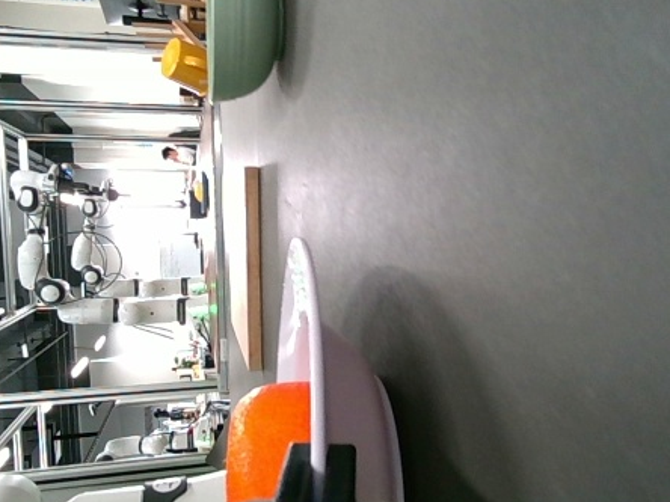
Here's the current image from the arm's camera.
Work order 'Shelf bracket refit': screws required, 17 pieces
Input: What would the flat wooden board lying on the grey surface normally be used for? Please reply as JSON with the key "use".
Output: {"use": "cutting or serving food"}
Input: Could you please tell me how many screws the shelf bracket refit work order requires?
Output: The work order requires 17 pieces.
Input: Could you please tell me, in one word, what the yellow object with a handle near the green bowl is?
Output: Mug
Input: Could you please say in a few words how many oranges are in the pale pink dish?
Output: Just one orange.
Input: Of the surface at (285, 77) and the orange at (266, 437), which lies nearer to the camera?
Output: the orange at (266, 437)
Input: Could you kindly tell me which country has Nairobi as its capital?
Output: Nairobi is the capital of Kenya.
